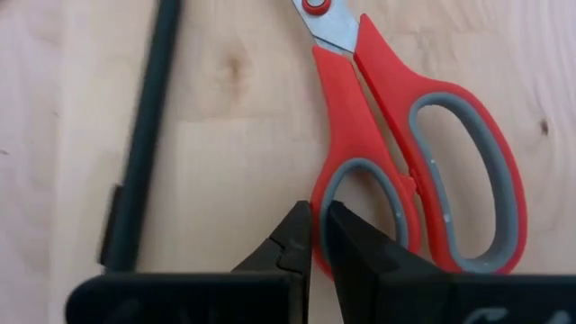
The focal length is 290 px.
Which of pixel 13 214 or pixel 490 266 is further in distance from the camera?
pixel 13 214

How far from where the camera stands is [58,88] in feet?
0.409

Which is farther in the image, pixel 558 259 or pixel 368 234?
pixel 558 259

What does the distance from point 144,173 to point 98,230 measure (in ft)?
0.100

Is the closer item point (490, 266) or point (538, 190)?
point (490, 266)

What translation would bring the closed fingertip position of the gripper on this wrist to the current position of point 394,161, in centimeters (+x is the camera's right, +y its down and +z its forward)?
(3.0, -1.9, 0.2)

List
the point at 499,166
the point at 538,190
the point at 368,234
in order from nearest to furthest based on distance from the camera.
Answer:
the point at 368,234, the point at 499,166, the point at 538,190

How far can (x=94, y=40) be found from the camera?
0.420ft

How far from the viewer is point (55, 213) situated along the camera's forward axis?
11.7cm

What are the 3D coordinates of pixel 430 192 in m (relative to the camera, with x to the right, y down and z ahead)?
(0.047, 0.009, 0.096)

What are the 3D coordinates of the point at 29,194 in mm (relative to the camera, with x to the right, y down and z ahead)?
(-107, 13, 118)

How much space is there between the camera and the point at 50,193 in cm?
11.8

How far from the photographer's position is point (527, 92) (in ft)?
0.409

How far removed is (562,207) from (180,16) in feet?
0.587

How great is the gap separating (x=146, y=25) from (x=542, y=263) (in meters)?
0.193

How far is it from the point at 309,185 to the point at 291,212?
0.028m

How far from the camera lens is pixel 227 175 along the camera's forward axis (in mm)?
119

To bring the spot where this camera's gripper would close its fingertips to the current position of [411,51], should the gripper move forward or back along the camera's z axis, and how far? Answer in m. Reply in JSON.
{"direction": "forward", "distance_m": 0.018}

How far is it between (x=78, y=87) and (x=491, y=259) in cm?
17.2

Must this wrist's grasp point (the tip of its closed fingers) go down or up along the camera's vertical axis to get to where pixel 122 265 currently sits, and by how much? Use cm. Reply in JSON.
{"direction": "down", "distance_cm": 1.9}

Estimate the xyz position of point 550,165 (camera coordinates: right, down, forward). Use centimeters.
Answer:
(10.8, 0.1, 12.0)

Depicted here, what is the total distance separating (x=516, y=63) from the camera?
0.126 metres

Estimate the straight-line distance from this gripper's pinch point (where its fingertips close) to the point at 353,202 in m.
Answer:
0.015

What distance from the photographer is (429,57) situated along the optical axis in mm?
127

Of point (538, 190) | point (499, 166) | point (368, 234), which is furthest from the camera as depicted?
point (538, 190)

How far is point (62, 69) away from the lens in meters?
0.126

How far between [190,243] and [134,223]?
22mm
